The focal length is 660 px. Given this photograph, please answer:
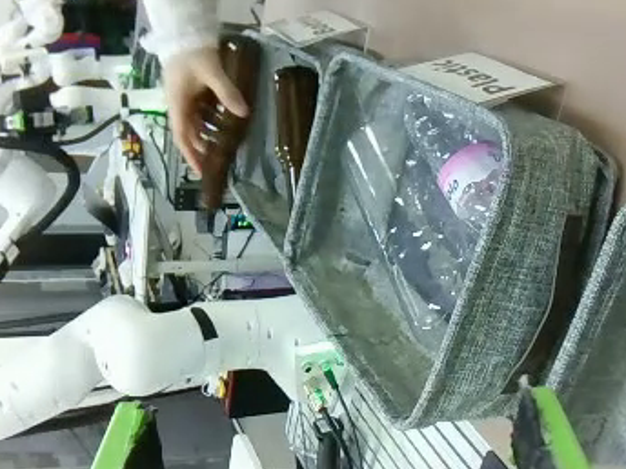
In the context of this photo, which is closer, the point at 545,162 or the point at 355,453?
the point at 545,162

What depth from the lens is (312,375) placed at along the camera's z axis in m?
1.033

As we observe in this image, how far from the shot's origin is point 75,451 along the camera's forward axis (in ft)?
12.180

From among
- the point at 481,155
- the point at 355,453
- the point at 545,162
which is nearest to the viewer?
the point at 545,162

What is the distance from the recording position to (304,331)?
1.018m

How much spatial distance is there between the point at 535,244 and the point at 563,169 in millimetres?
48

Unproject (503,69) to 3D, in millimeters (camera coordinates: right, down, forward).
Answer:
(142, -123, 471)

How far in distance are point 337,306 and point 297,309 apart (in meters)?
0.448

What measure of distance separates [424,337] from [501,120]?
0.786 ft

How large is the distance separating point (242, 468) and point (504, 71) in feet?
3.323

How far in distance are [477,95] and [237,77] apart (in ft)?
1.687

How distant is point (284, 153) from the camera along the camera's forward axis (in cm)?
86.1

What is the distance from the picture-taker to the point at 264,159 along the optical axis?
0.933m

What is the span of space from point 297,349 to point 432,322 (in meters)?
0.472

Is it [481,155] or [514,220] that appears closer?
[514,220]

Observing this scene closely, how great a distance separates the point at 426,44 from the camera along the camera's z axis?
59.6 centimetres

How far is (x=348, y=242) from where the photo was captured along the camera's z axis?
670mm

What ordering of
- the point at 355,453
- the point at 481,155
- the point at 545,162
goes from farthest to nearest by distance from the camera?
the point at 355,453
the point at 481,155
the point at 545,162

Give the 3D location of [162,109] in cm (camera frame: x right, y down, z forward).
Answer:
(-51.6, -42.8, 221.0)

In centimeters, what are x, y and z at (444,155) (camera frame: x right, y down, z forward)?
(10.0, -6.0, 49.2)

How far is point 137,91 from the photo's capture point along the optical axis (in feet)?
7.501

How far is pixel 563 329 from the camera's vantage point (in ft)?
1.378

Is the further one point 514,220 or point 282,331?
point 282,331
